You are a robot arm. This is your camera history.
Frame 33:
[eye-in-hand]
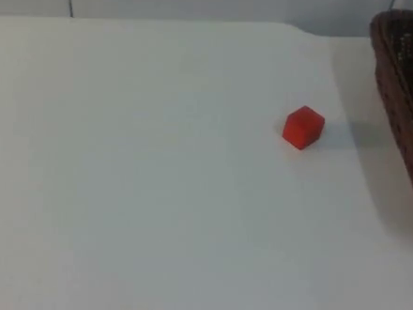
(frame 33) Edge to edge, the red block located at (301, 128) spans 4.1 cm.
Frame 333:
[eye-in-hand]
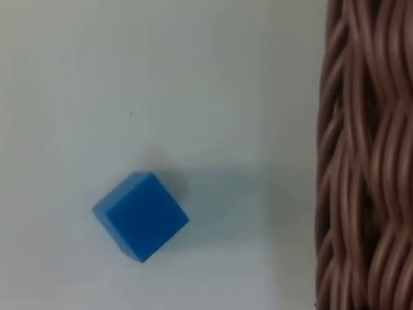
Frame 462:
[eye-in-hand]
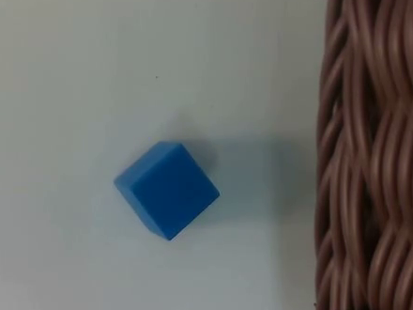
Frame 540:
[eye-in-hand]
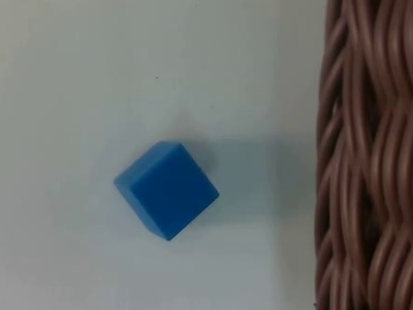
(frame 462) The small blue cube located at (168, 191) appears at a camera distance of 24.4 cm.
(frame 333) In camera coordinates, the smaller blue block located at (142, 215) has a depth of 26.4 cm.
